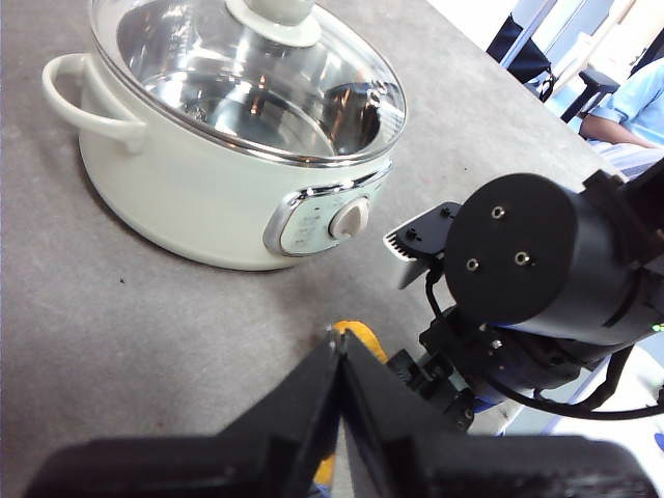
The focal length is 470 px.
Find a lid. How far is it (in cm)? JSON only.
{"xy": [307, 111], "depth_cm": 45.3}
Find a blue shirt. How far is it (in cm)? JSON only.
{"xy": [635, 106], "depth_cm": 148.8}
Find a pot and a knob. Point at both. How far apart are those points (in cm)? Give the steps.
Pot: pixel (241, 123), depth ≈ 45.0 cm
Knob: pixel (349, 222), depth ≈ 36.3 cm
Gap across the image ≈ 14.1 cm
Depth gap = 45.0 - 36.3 = 8.7 cm
Straight-line distance = sqrt(gap across the image^2 + depth gap^2) = sqrt(14.1^2 + 8.7^2) = 16.6 cm
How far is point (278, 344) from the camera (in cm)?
36.8
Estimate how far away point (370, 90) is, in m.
0.419
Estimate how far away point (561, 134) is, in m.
0.861
